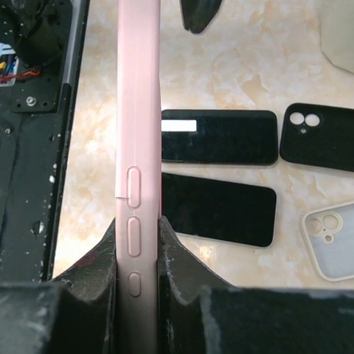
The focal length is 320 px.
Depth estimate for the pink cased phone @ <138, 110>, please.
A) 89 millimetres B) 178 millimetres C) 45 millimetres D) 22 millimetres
A
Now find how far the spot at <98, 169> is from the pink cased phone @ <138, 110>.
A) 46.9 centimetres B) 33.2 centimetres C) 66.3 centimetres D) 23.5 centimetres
B
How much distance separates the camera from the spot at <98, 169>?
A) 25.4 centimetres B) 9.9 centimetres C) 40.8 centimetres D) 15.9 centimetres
C
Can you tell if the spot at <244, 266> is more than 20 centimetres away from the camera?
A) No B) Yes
B
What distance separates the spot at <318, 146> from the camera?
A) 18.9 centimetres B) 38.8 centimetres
B
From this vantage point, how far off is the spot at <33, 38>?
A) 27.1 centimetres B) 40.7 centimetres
B
